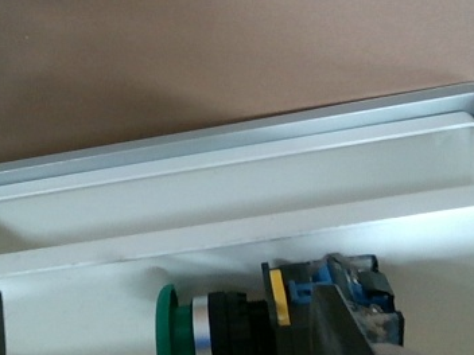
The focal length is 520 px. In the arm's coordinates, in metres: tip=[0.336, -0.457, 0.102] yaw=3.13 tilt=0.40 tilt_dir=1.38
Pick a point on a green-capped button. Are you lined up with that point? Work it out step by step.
Green-capped button: at (224, 339)
Where the gripper would land: (167, 259)
Error right in the image ≈ 0.020 m
Error up in the image ≈ -0.009 m
Image right, in the arm's axes = (cos(yaw), sin(yaw)) = (cos(3.13), sin(3.13)) = (-1.000, 0.012)
Image up, in the arm's axes = (-sin(yaw), cos(yaw)) = (-0.012, -1.000)
Move = error right · image right + error up · image up = 0.020 · (-1.000, 0.012) + (-0.009) · (-0.012, -1.000) = (-0.020, 0.009) m
Target = tip + move = (0.336, -0.457) + (-0.020, 0.009) = (0.316, -0.448) m
Length of the move = √((-0.020)² + 0.009²) = 0.022 m
Lined up (within 0.02 m)? 0.022 ≥ 0.02, so no
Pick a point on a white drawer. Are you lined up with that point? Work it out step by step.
White drawer: at (163, 238)
Where the gripper would land: (167, 259)
Error right in the image ≈ -0.002 m
Error up in the image ≈ 0.003 m
Image right, in the arm's axes = (cos(yaw), sin(yaw)) = (cos(3.13), sin(3.13)) = (-1.000, 0.012)
Image up, in the arm's axes = (-sin(yaw), cos(yaw)) = (-0.012, -1.000)
Move = error right · image right + error up · image up = -0.002 · (-1.000, 0.012) + 0.003 · (-0.012, -1.000) = (0.002, -0.003) m
Target = tip + move = (0.336, -0.457) + (0.002, -0.003) = (0.338, -0.460) m
Length of the move = √(0.002² + (-0.003)²) = 0.004 m
Lined up (within 0.02 m)? 0.004 < 0.02, so yes
